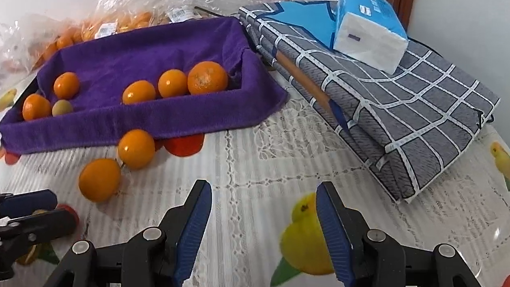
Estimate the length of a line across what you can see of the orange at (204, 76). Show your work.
True span ≈ 4.0 cm
Endpoints: (187, 79), (227, 74)
Span in the image = √((227 - 187)² + (79 - 74)²) = 40 px
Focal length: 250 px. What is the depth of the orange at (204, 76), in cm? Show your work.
Distance = focal length · true span / span in the image = 250 · 4.0 / 40 = 25.0 cm
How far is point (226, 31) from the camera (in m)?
0.34
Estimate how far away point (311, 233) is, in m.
0.15
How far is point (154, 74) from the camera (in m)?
0.29
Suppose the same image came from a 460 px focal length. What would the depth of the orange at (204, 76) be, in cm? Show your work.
Distance = focal length · true span / span in the image = 460 · 4.0 / 40 = 46.0 cm
